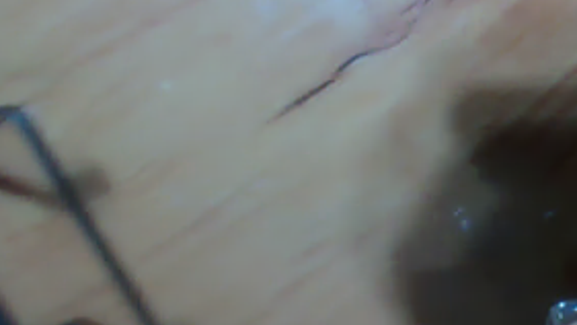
The point at 274,99 lies at roughly 0.412 metres from the camera.
The distance of the point at 274,99 from the point at 426,217 is about 0.086 metres.
As the crow flies, the point at 543,186 to the point at 520,87 is 0.046 metres.
The point at 520,87 appears at a camera distance of 0.400 metres.
Seen from the camera, the point at 185,214 lies at a depth of 0.427 metres.
The vector from the point at 280,19 to the point at 185,214 has a length of 0.097 metres.
From where the picture was taken, the point at 543,186 is about 0.408 metres away.
The distance between the lens and the point at 15,276 is 0.441 metres.
